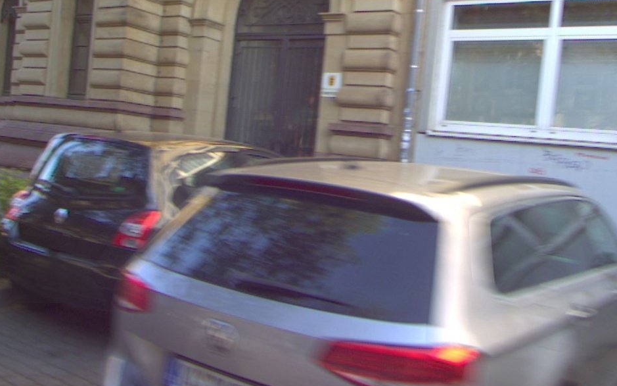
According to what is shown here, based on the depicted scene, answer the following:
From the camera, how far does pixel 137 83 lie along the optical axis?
463 inches

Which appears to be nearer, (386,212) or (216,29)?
(386,212)

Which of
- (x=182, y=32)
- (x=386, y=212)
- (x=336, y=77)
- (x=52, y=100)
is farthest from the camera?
(x=52, y=100)

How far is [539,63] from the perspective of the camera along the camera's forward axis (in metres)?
8.77

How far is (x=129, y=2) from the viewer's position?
11522 millimetres

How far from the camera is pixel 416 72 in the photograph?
943 centimetres

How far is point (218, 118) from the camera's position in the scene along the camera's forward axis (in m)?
12.2

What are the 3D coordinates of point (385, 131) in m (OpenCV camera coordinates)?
(1.13, -0.87, 9.43)

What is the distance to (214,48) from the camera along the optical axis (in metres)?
12.0

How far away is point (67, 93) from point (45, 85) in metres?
0.44

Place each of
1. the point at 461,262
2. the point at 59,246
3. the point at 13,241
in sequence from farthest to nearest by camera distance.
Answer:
1. the point at 13,241
2. the point at 59,246
3. the point at 461,262

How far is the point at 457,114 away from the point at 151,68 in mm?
5835

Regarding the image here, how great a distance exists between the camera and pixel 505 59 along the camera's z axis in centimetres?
901

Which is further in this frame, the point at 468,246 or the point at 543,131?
the point at 543,131

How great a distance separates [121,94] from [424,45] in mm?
5469

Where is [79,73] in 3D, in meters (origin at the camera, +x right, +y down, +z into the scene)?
(-4.59, -2.31, 13.23)

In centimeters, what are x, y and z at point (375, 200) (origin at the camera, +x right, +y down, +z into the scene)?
(24, 2, 230)

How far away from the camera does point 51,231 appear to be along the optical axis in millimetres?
4591

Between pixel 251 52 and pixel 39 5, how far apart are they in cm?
425

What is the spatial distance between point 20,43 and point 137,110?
13.3 ft

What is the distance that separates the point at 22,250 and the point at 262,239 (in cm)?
320

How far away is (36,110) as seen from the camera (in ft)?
42.4

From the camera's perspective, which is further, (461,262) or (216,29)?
(216,29)
